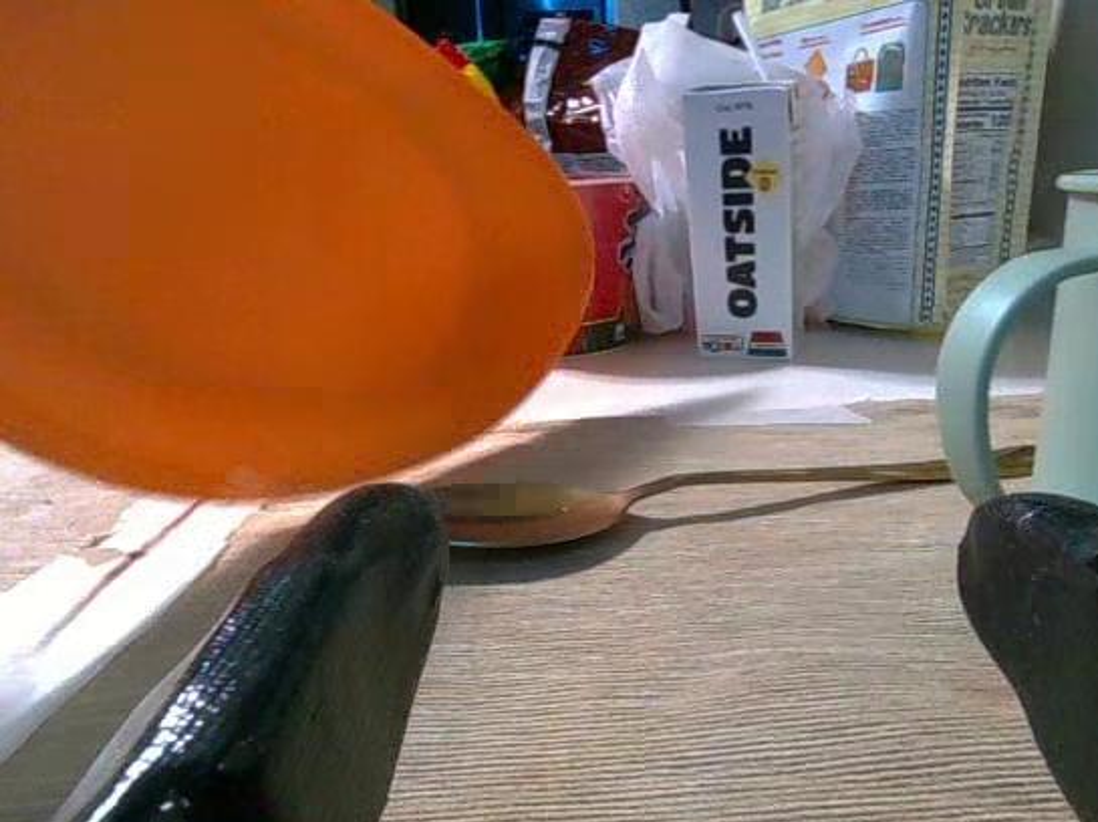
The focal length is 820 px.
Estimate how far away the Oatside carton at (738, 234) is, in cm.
34.3
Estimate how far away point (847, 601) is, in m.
0.163
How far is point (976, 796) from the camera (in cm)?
11.3
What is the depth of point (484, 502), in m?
0.215
